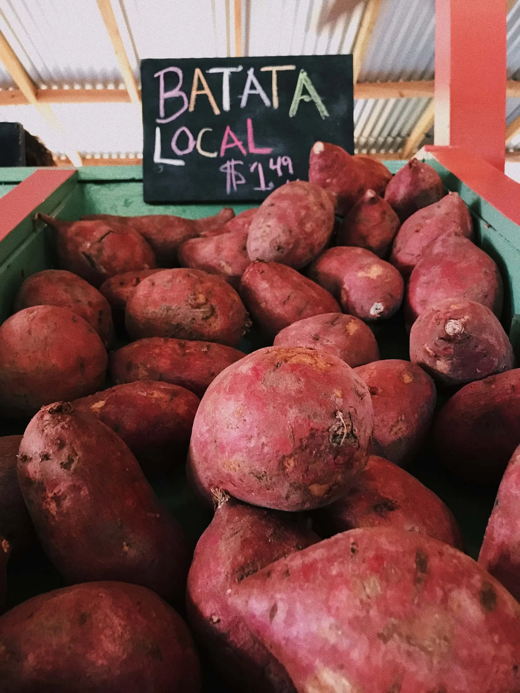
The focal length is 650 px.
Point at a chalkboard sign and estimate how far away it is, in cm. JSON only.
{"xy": [240, 122], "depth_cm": 83.4}
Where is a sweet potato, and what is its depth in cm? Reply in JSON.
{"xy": [96, 504], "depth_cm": 43.7}
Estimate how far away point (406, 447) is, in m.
0.500
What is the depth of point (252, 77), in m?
0.838
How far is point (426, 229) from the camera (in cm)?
66.3
